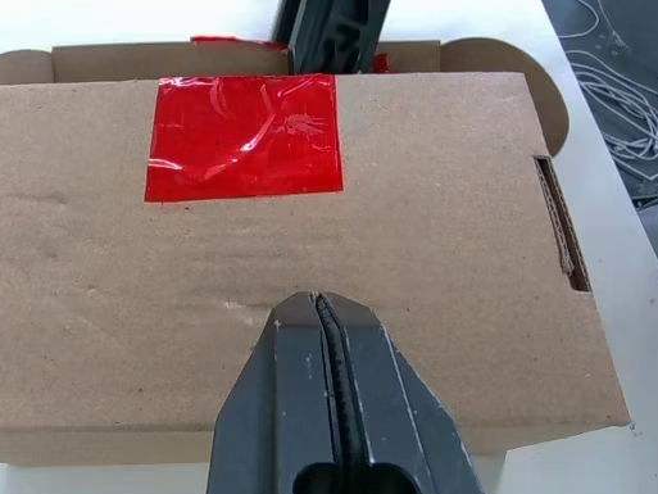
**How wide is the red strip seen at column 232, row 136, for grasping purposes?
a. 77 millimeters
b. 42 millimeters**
b

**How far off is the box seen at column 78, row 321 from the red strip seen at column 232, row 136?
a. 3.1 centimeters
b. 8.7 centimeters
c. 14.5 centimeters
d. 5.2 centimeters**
d

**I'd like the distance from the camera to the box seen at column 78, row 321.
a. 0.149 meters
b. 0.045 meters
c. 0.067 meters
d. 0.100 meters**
d

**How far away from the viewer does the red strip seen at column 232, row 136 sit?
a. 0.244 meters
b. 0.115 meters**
b

